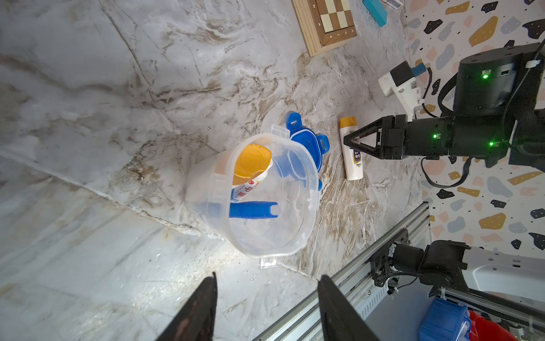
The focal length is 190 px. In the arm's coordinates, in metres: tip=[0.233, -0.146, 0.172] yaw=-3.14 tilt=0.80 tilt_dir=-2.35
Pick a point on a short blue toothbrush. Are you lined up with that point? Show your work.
Short blue toothbrush: pixel (253, 210)
Where the gripper would land, going straight down: (189, 231)
Gap right in the picture ≈ 0.031 m
Gap up in the picture ≈ 0.028 m
Picture right, in the arm's axes = (cos(yaw), sin(yaw)) = (cos(-3.14), sin(-3.14)) = (-1.000, -0.002)
Picture up, in the arm's axes = (-sin(yaw), cos(yaw)) = (0.002, -1.000)
Move = gap right · picture right + gap up · picture up = 0.031 · (-1.000, -0.002) + 0.028 · (0.002, -1.000) = (-0.031, -0.028) m
Goal = tip + move = (0.233, -0.146) + (-0.031, -0.028) = (0.202, -0.174) m
Length of the move = √((-0.031)² + (-0.028)²) = 0.042 m
Lined up (within 0.02 m)? 0.042 ≥ 0.02, so no
